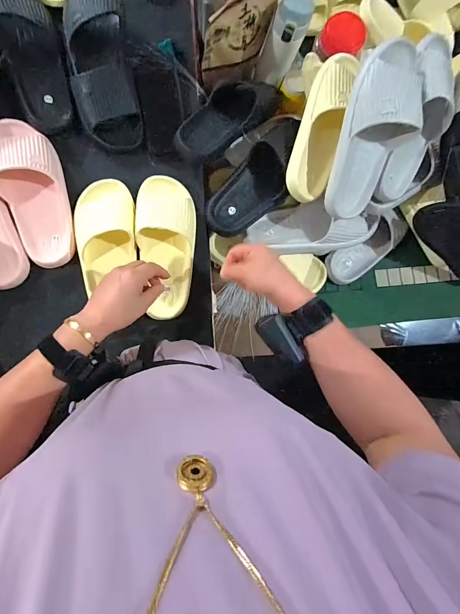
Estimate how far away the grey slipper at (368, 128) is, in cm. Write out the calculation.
Edges: (401, 38), (356, 216)
Real size across the view ≈ 29.8 cm
Size in pixels = √((401 − 356)² + (216 − 38)²) = 184 px
Focal length ≈ 320 px
Distance from the camera = focal length × real size / size in pixels = 320 × 29.8 / 184 = 51.8 cm
